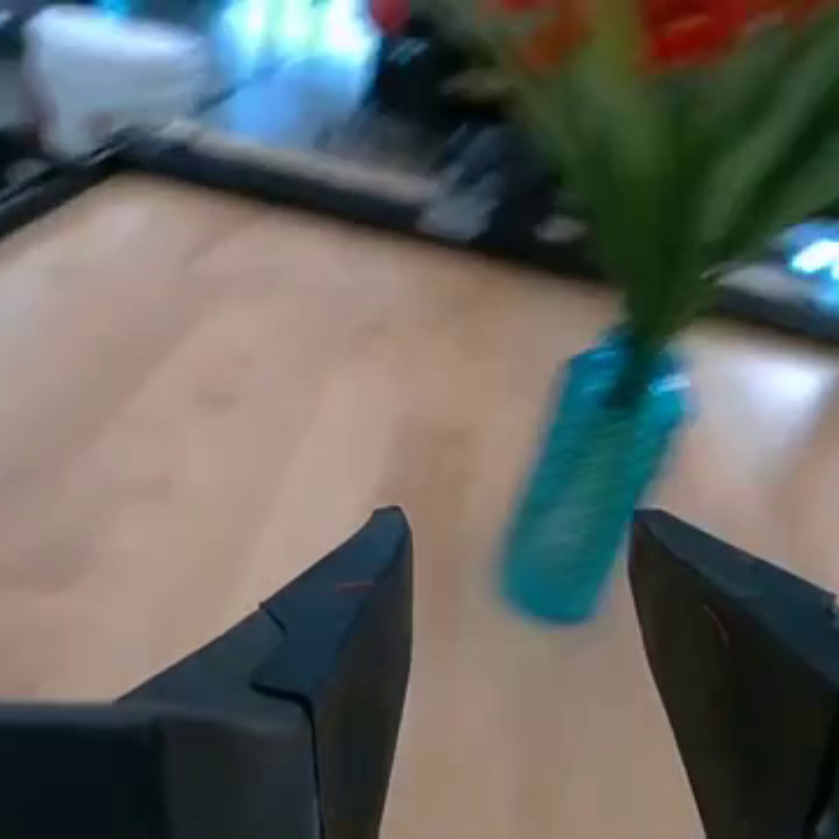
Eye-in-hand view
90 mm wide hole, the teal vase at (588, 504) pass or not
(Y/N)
Y.
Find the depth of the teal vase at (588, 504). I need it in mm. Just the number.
319
